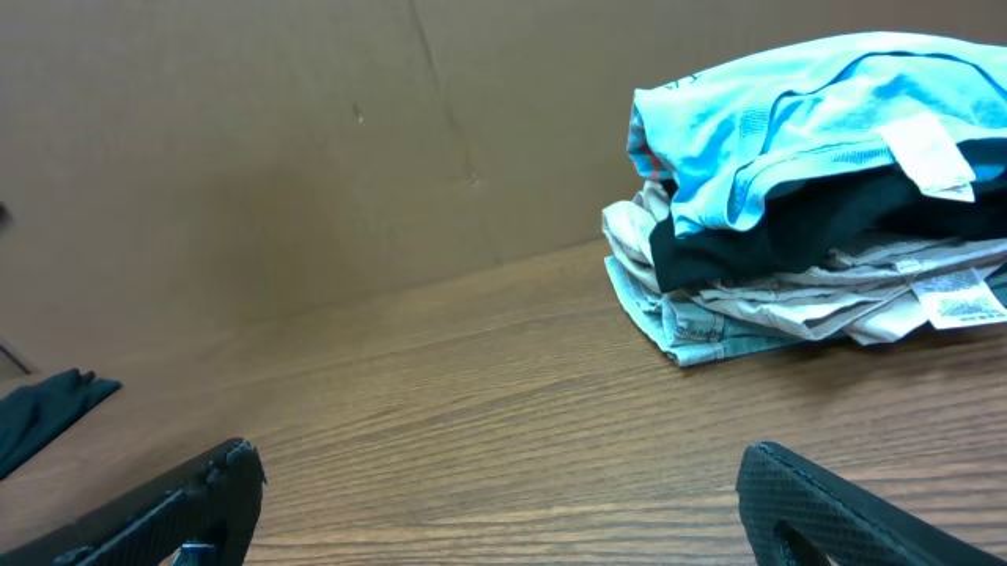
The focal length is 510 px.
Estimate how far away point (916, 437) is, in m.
0.269
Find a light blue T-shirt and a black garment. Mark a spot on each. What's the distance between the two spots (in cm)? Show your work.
Light blue T-shirt: at (763, 123), depth ~ 31.4 cm
Black garment: at (844, 205), depth ~ 28.9 cm
Gap in the image plane ~ 6.4 cm
Depth gap = 31.4 - 28.9 = 2.5 cm
Total distance = sqrt(gap in the image plane**2 + depth gap**2) = sqrt(6.4**2 + 2.5**2) = 6.9 cm
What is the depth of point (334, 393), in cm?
49.7
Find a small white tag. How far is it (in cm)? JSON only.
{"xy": [960, 304], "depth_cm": 28.8}
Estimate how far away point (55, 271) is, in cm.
72.7
